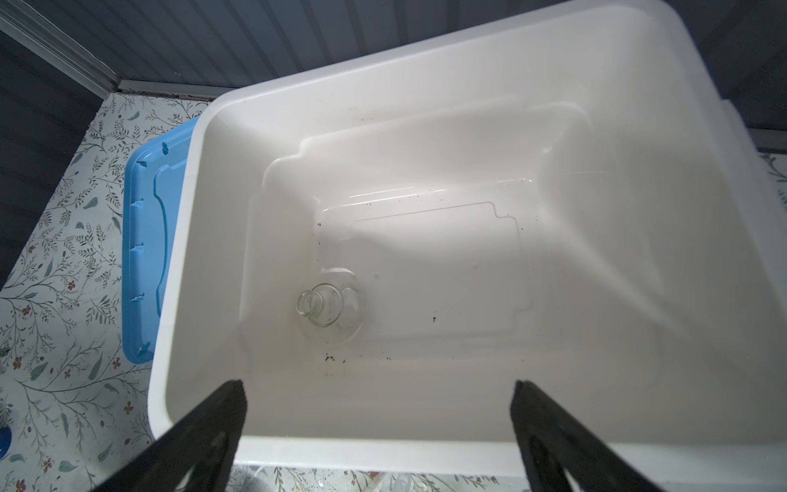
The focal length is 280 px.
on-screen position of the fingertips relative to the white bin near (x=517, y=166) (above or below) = below
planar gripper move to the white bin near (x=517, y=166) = 15.9 cm to the right, 1.7 cm up
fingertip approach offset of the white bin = 24.7 cm
